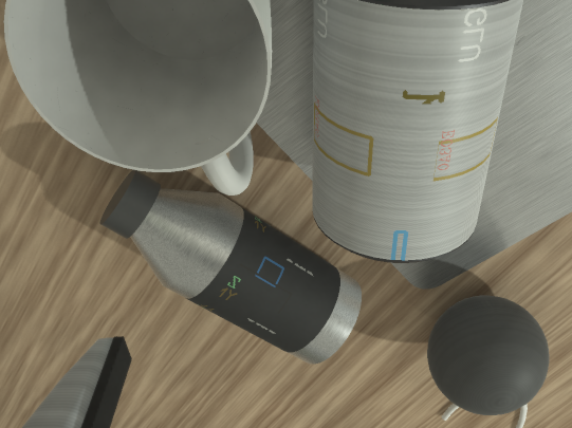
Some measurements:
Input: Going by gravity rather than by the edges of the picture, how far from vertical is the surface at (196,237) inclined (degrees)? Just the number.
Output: 42
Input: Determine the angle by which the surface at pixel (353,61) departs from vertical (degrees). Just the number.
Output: 49
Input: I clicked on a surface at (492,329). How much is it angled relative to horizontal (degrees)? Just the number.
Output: 73
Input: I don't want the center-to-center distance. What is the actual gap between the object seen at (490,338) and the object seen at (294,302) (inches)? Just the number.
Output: 2
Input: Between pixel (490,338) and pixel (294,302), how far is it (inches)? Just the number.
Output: 4
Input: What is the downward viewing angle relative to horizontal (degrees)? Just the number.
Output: 54
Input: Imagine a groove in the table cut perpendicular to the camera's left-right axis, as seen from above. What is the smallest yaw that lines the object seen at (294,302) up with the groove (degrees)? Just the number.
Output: 53
